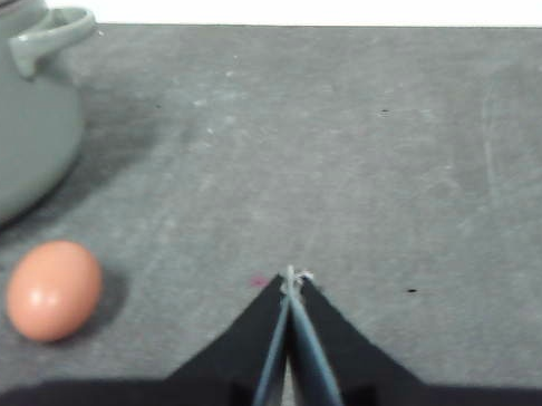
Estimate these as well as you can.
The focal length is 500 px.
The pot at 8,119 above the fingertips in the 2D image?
yes
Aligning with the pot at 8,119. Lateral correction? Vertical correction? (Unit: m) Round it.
0.17 m to the left, then 0.00 m up
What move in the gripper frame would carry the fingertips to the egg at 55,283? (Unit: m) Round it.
0.12 m to the left, then 0.06 m down, then 0.10 m forward
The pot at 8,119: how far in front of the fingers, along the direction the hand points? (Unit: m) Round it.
0.18 m
